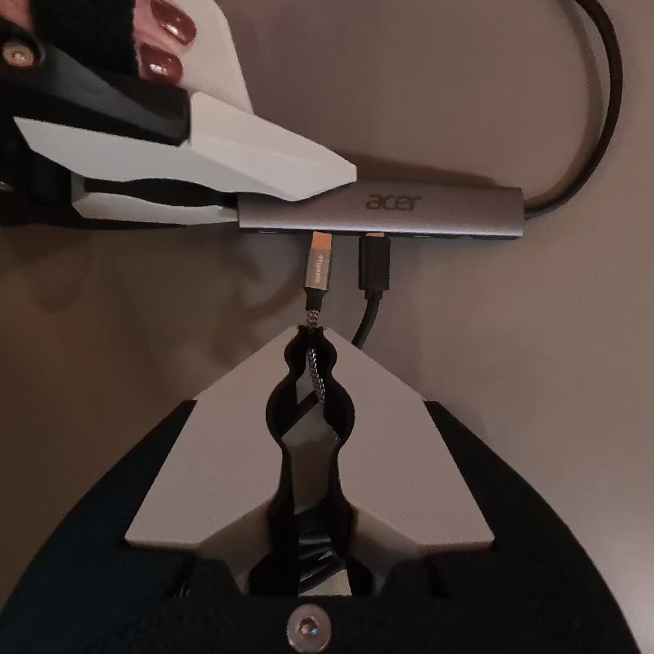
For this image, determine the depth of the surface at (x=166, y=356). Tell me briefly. About 18.5 cm from the camera.
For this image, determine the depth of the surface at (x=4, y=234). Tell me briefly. About 19.2 cm from the camera.
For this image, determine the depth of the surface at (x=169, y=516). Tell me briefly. About 6.4 cm from the camera.
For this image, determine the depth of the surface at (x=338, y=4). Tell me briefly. About 19.2 cm from the camera.
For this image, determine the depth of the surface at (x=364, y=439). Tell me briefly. About 8.3 cm from the camera.
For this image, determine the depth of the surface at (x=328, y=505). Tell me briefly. About 17.6 cm from the camera.
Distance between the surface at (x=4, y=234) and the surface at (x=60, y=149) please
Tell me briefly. Somewhere around 12.4 cm.
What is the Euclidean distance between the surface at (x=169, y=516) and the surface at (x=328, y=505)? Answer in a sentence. They're about 12.6 cm apart.
